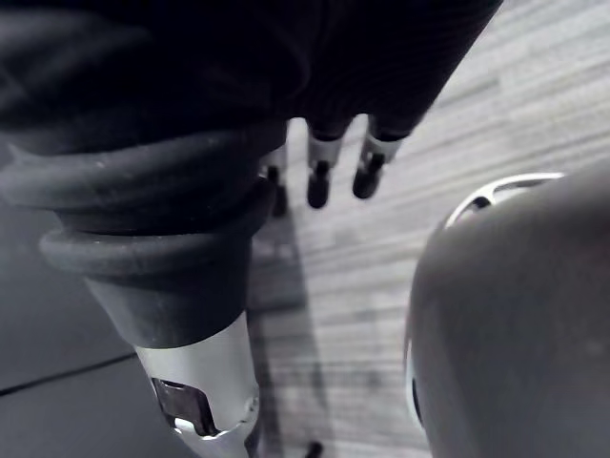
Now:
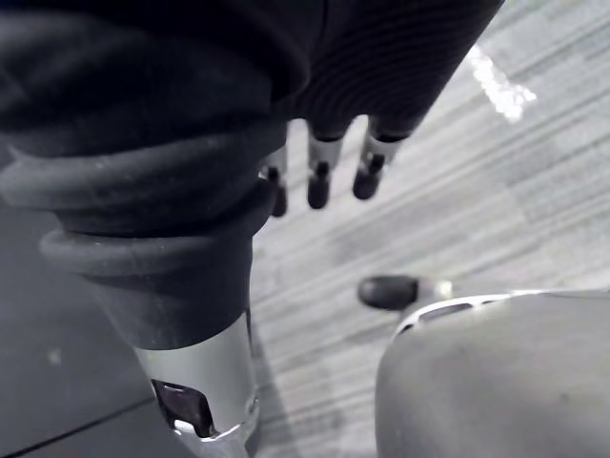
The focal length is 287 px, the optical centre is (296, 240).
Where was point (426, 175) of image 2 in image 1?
[529, 151]
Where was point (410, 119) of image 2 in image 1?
on the gripper
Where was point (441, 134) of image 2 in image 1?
[562, 104]
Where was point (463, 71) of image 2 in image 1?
[608, 30]
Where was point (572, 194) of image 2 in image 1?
out of view
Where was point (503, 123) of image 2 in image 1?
out of view
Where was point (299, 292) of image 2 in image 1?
[349, 254]
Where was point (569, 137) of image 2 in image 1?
out of view
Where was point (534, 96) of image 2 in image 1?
out of view
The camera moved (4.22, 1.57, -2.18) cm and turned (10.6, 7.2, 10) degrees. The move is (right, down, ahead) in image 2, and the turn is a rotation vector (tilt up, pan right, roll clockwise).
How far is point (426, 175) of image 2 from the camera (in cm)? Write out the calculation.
In image 1: (529, 151)
Lens distortion: small
With the camera's turn undone = (529, 151) rotated by (-10.6, -7.2, -10) degrees = (454, 180)
Shift in x = 454 - 426 = 28 px
Pixels from centre = 454 - 296 = 158 px
Depth = (focal length * move right - pixels from centre * move ahead) / shift = (287 * 4.22 - 158 * (-2.18)) / 28 = (1211.14 - (-344.44)) / 28 = 1555.58 / 28 = 55.6 cm
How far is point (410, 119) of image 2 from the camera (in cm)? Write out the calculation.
In image 1: it moves with the camera, so can't triangulate
Estimated depth ≈ 10.0 cm
